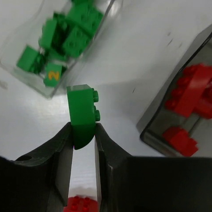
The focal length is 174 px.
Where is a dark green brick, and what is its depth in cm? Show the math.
Position in the image: (81, 110)
Edge pixels: (70, 118), (99, 114)
Size in the image = sqrt((99 - 70)^2 + (118 - 114)^2) = 29 px
True size: about 2.3 cm
Depth = focal length * true size / size in the image = 174 * 2.3 / 29 = 13.8 cm
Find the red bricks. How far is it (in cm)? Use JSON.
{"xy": [197, 88], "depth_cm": 20.4}
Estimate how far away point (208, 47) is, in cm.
22.9
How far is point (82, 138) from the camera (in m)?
0.136
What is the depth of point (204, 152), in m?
0.239
